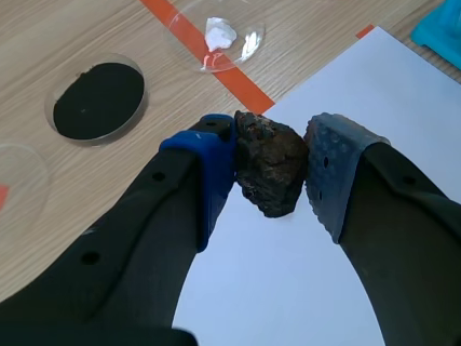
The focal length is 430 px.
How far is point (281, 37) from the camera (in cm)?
37.4
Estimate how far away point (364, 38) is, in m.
0.36
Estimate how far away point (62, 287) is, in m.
0.07
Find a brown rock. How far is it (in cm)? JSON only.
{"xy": [269, 183], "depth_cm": 13.8}
